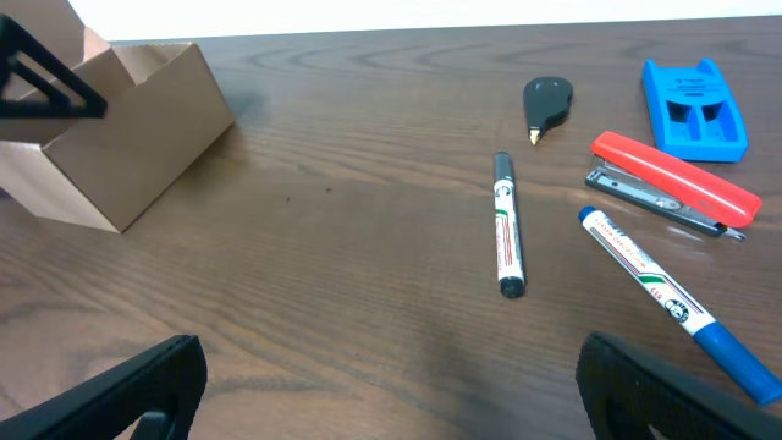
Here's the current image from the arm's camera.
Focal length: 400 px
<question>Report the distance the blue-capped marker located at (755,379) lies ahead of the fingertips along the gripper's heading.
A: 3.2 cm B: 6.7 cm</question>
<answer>B</answer>
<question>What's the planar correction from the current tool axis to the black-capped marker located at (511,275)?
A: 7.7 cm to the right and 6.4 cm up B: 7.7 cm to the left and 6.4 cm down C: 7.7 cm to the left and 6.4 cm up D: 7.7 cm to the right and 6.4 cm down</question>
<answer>D</answer>
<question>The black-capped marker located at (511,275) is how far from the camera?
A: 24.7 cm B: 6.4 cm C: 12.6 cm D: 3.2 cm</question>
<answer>A</answer>
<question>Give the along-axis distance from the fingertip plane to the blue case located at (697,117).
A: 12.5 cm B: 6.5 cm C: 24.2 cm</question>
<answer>C</answer>
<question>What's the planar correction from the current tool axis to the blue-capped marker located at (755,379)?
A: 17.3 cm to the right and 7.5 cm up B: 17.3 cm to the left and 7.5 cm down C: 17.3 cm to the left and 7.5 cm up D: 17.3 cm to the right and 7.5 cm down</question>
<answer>D</answer>
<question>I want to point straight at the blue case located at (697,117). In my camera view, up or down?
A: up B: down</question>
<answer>A</answer>
